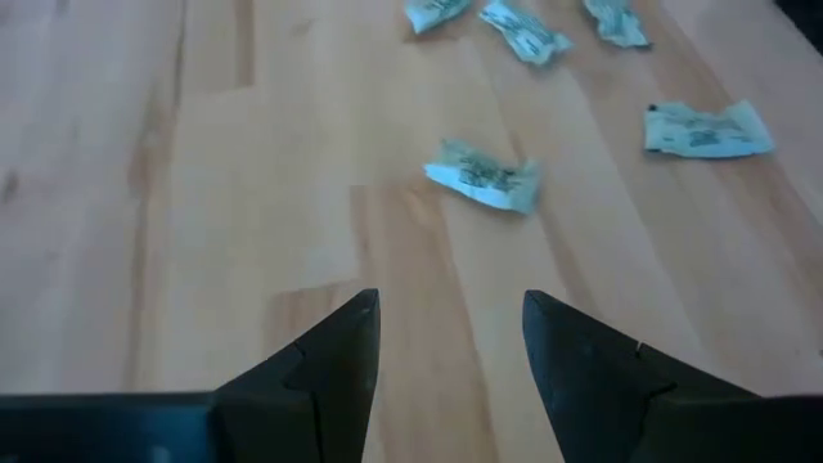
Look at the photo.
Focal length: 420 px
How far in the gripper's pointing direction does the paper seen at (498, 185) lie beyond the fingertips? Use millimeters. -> The paper seen at (498, 185) is 92 mm ahead.
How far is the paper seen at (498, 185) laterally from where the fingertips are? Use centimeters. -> About 2.8 cm to the right.
